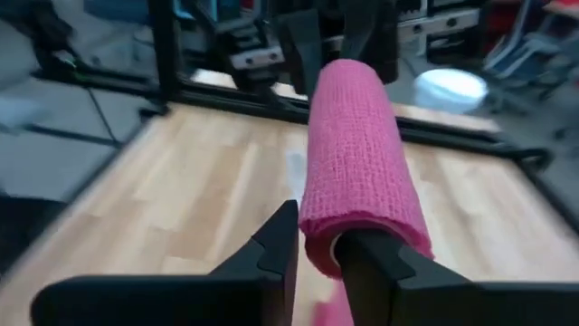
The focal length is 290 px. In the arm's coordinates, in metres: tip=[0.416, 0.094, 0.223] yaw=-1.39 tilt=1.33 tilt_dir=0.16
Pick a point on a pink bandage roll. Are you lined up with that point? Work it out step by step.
Pink bandage roll: pixel (360, 196)
Where the gripper would land if lowered vertically: (319, 213)
Error right in the picture ≈ 0.007 m
Error up in the picture ≈ -0.015 m, ignoring height (the point only appears above the landing spot because of the viewpoint)
Picture right, in the arm's axes = (cos(yaw), sin(yaw)) = (cos(-1.39), sin(-1.39)) = (0.180, -0.984)
Picture up, in the arm's axes = (-sin(yaw), cos(yaw)) = (0.984, 0.180)
Move = error right × picture right + error up × picture up = 0.007 × (0.180, -0.984) + (-0.015) × (0.984, 0.180) = (-0.013, -0.010) m
Goal = tip + move = (0.416, 0.094) + (-0.013, -0.010) = (0.403, 0.084) m
Distance to move = √((-0.013)² + (-0.010)²) = 0.016 m
Lined up (within 0.02 m)? 0.016 < 0.02, so yes
